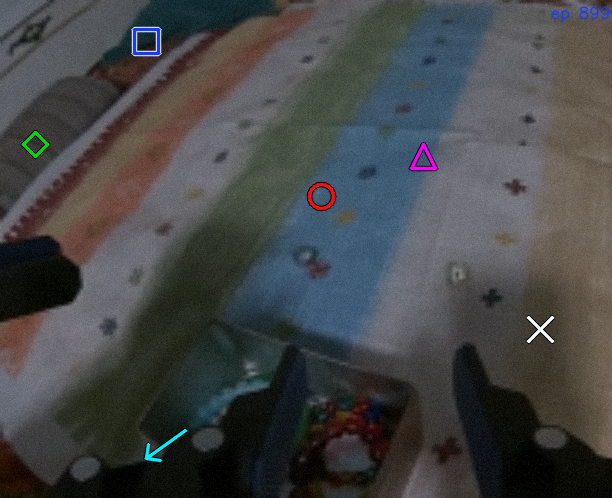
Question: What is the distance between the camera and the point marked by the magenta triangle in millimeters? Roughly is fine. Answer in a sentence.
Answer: It's about 396 millimeters away.

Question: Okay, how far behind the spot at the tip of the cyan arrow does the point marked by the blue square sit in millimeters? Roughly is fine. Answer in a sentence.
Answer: It's 602 millimeters deeper.

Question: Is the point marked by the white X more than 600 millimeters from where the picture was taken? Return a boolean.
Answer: false

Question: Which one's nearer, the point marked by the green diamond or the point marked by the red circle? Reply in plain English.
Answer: The point marked by the red circle, by the look of it.

